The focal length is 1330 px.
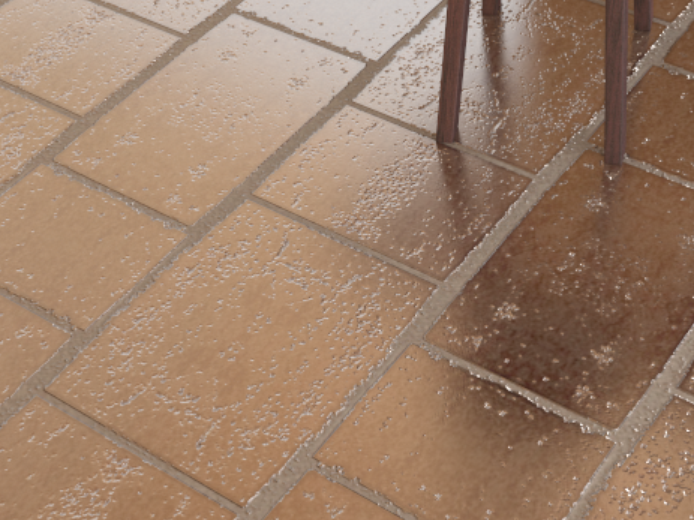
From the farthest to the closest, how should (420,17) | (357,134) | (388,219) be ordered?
(420,17) → (357,134) → (388,219)

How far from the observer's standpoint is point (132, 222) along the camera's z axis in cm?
232

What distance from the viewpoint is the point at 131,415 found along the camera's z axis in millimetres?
2021

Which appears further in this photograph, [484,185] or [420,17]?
[420,17]

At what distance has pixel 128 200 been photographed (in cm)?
236

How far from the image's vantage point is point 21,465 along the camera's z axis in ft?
6.47

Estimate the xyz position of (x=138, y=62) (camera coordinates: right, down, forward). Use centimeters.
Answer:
(-41, -39, 264)

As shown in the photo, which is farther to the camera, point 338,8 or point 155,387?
point 338,8

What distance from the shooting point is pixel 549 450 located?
1914 millimetres

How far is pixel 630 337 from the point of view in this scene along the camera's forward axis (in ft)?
6.73

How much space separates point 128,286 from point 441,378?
21.9 inches

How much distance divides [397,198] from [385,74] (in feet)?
1.15

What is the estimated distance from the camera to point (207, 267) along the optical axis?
2230 mm

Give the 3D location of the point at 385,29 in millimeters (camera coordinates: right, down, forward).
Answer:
(78, -461, 2658)

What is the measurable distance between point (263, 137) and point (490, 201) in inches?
17.9

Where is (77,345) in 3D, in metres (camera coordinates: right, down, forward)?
(-0.43, 0.14, 2.13)

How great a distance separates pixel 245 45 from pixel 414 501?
1136 millimetres

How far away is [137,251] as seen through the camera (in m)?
2.27

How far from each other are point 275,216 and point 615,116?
0.61 metres

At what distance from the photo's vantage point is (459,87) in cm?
234

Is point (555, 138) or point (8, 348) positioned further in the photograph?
point (555, 138)

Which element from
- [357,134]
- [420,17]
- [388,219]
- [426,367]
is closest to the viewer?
[426,367]

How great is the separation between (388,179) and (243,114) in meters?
0.34
